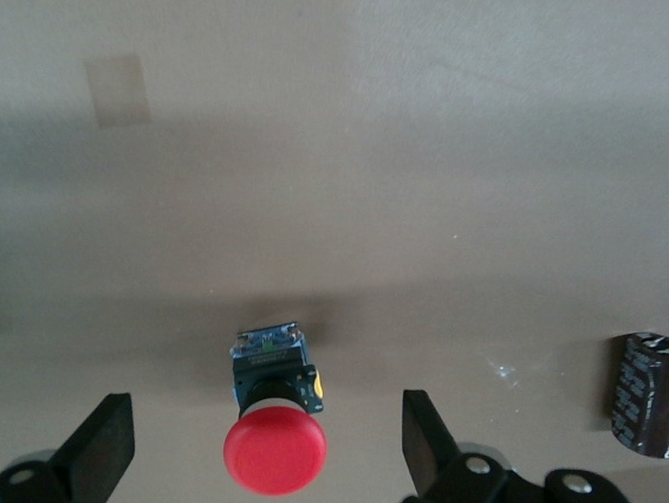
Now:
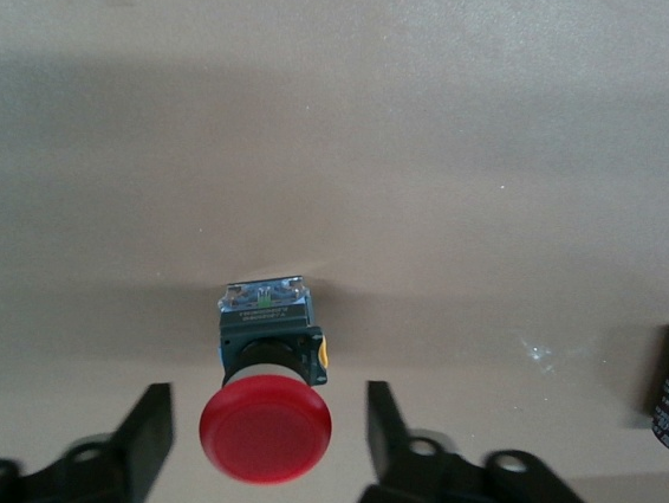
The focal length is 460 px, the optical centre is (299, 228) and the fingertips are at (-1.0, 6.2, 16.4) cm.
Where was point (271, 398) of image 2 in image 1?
[278, 425]
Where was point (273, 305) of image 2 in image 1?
[275, 349]
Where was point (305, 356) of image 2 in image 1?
[303, 390]
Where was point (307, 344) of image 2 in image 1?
[305, 380]
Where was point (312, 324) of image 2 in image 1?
[307, 363]
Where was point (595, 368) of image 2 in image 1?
[555, 380]
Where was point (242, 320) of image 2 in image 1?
[251, 363]
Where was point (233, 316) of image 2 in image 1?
[243, 361]
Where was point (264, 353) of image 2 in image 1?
[270, 389]
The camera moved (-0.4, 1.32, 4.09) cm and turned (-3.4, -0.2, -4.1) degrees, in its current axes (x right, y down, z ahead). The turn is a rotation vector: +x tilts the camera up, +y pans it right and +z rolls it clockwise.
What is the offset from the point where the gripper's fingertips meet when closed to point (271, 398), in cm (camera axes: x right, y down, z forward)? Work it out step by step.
In image 1: (278, 425)
Lens distortion: small
Without the rotation = (278, 425) rotated by (3.4, 0.2, 4.1) degrees = (267, 392)
Disparity in y = 392 − 398 = -6 px, too small to triangulate
Estimated depth ≈ 12.6 cm
Right of the camera = (x − centre x) × depth / focal length = (271 − 299) × 12.6 / 460 = -0.8 cm
Down from the camera = (y − centre y) × depth / focal length = (398 − 228) × 12.6 / 460 = 4.7 cm
From the fingertips = (right, down, depth) − fingertips = (-0.8, 4.7, 12.6) − (-1.0, 6.2, 16.4) = (0.2, -1.5, -3.8) cm
Between the fingers? no
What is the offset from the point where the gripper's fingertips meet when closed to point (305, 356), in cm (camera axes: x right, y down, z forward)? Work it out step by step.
In image 1: (303, 390)
Lens distortion: small, but the shift is too small to rely on once the turn is undone
Estimated depth ≈ 16.2 cm
Right of the camera = (x − centre x) × depth / focal length = (305 − 299) × 16.2 / 460 = 0.2 cm
Down from the camera = (y − centre y) × depth / focal length = (356 − 228) × 16.2 / 460 = 4.5 cm
From the fingertips = (right, down, depth) − fingertips = (0.2, 4.5, 16.2) − (-1.0, 6.2, 16.4) = (1.2, -1.7, -0.2) cm
Between the fingers? maybe
